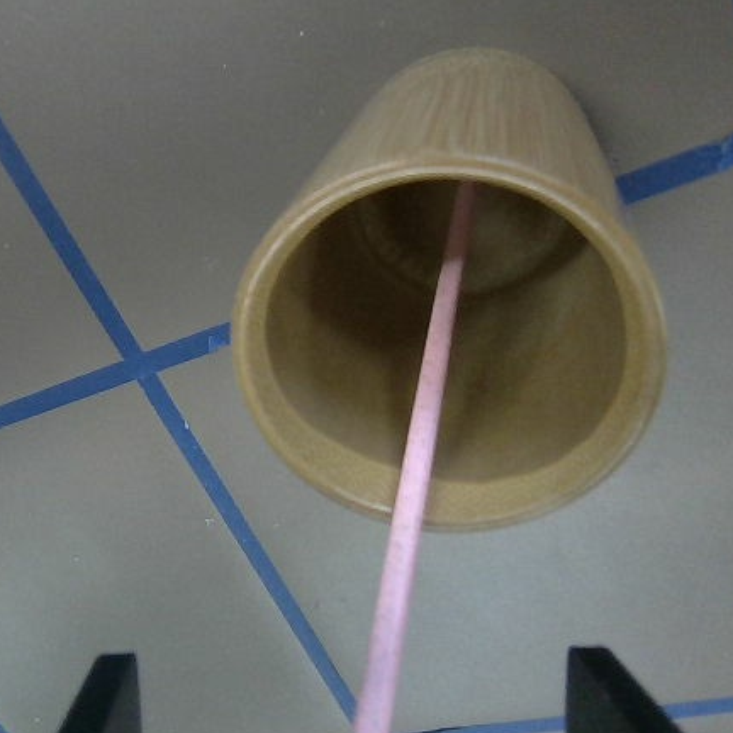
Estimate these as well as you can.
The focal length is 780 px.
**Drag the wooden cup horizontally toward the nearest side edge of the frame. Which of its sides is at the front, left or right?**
right

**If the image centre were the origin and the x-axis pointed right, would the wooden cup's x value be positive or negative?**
positive

